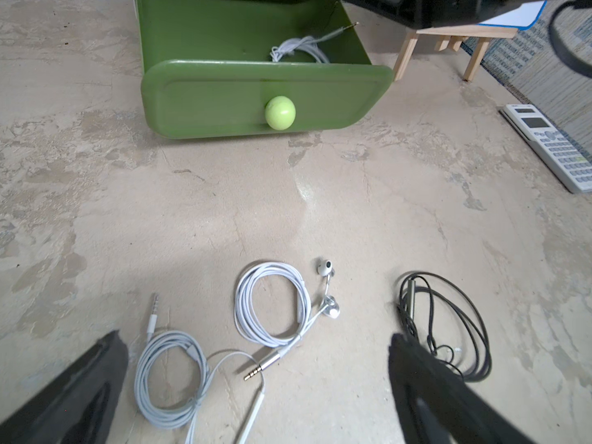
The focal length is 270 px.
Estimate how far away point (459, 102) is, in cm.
47.6
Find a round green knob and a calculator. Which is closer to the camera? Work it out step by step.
Round green knob: at (279, 111), depth ~ 20.2 cm
Calculator: at (568, 163), depth ~ 42.7 cm
Depths: 20.2 < 42.7
Closer to the camera: round green knob
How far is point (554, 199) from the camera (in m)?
0.398
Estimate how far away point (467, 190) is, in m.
0.365
